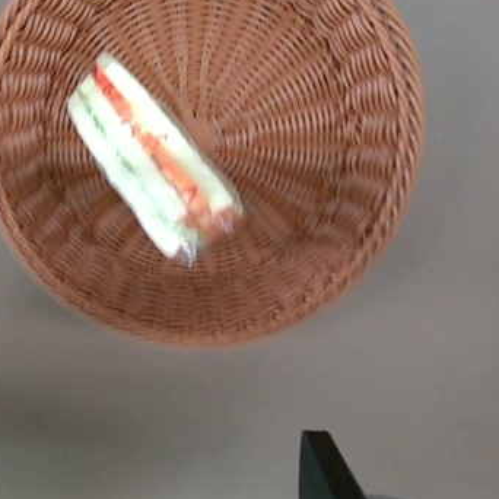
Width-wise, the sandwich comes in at five centimetres.
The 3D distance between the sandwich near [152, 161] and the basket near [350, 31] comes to sixteen centimetres.
